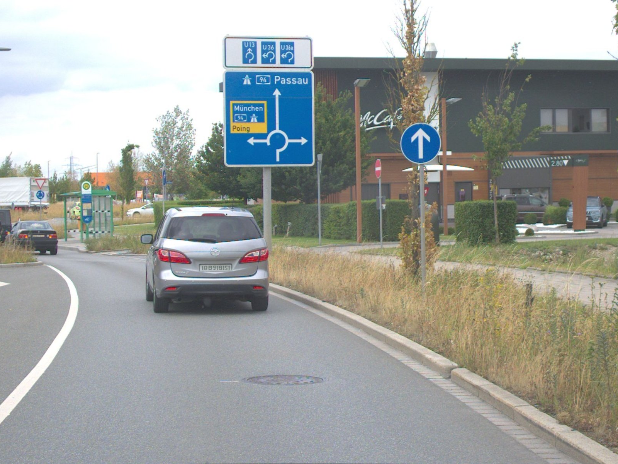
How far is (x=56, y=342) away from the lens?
611 inches

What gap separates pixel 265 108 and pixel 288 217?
24514 mm

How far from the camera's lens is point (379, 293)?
60.1 ft

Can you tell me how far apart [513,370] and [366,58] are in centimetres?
6239

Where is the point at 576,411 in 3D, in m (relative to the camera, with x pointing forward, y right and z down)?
(9.22, 1.85, 1.24)

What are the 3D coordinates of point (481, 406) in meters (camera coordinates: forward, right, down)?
(10.31, 1.34, 1.35)

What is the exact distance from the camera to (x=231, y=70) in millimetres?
35652

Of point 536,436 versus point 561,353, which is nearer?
point 536,436

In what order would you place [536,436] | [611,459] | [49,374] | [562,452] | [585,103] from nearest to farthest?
[611,459] → [562,452] → [536,436] → [49,374] → [585,103]

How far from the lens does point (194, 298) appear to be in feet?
63.1

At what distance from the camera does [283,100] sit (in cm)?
3601

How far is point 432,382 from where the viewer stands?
458 inches

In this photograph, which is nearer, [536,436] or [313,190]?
[536,436]

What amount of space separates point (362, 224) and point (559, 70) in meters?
29.2

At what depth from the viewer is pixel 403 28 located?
19.7m

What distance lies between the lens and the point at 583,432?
27.9ft

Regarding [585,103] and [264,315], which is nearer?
[264,315]

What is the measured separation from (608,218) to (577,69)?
13.8 meters

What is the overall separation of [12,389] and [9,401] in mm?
851

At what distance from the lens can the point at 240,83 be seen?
35.8 metres

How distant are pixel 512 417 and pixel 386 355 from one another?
435cm

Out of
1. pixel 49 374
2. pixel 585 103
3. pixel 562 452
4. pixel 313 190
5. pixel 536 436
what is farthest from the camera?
pixel 585 103

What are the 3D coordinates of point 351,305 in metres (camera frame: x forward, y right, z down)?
(20.03, 0.64, 1.10)
